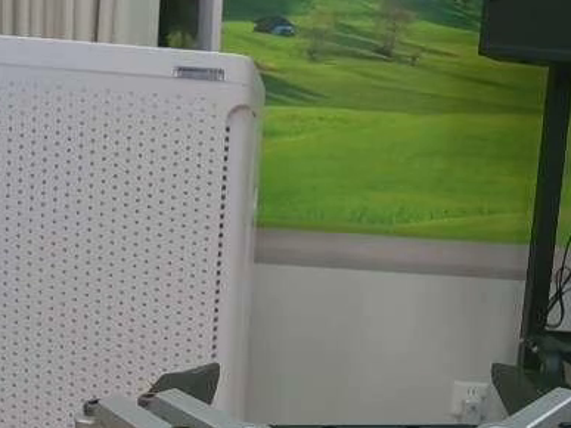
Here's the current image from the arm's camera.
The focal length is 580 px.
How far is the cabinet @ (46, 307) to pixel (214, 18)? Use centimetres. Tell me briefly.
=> It's about 79 cm.
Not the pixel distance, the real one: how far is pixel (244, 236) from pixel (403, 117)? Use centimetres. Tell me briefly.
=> It comes to 61 cm.
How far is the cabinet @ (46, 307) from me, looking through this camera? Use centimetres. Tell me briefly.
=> The cabinet @ (46, 307) sits about 88 cm away.
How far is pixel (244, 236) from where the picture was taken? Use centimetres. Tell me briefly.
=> 92 cm, roughly.
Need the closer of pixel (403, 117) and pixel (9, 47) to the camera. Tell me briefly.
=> It looks like pixel (9, 47) is nearer.
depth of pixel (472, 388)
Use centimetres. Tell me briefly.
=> 137 cm from the camera.
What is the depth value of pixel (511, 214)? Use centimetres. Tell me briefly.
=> Roughly 135 cm.
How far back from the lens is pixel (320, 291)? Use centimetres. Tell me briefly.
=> 139 cm, roughly.
